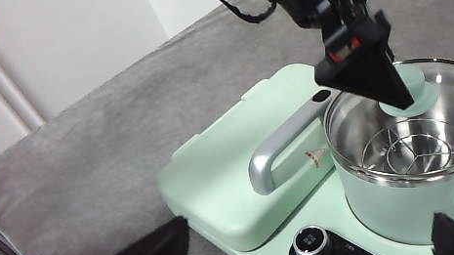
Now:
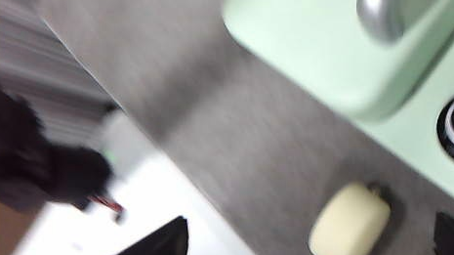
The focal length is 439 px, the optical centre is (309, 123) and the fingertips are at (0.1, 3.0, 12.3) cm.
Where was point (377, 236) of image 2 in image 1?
out of view
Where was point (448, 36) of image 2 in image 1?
[301, 200]
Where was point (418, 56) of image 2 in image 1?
[282, 203]
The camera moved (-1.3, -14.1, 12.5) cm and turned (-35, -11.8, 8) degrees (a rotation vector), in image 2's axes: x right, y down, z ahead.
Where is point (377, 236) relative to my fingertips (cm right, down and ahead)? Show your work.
Match in image 1: out of view, so can't triangulate
Depth ≈ 31.9 cm
Right of the camera = (x - centre x) × depth / focal length = (377 - 309) × 31.9 / 439 = 4.9 cm
Down from the camera = (y - centre y) × depth / focal length = (236 - 123) × 31.9 / 439 = 8.2 cm
Offset = (right, down, depth) - fingertips = (4.9, 8.2, 31.9) - (0.1, 3.0, 12.3) = (4.8, 5.2, 19.6) cm
If I closed now, would that point be between the fingertips? no
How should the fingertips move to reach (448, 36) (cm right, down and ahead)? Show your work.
Match in image 1: (301, 200)
Lens distortion: small
Corrected for the turn = (301, 200) rotated by (35, 11.8, -8) degrees = (390, -90)
Disparity in y = -90 - 36 = -126 px
Pixels from centre = -90 - 123 = -213 px
Depth = (focal length × move down - pixels from centre × move ahead) / disparity = (439 × (-14.1) - (-213) × 12.5) / (-126) = (-6189.9 - (-2662.5)) / (-126) = -3527.4 / (-126) = 28.0 cm
Right of the camera = (x - centre x) × depth / focal length = (448 - 309) × 28.0 / 439 = 8.9 cm
Down from the camera = (y - centre y) × depth / focal length = (36 - 123) × 28.0 / 439 = -5.5 cm
Offset = (right, down, depth) - fingertips = (8.9, -5.5, 28.0) - (0.1, 3.0, 12.3) = (8.8, -8.5, 15.7) cm
If I closed now, would that point be between the fingertips? no
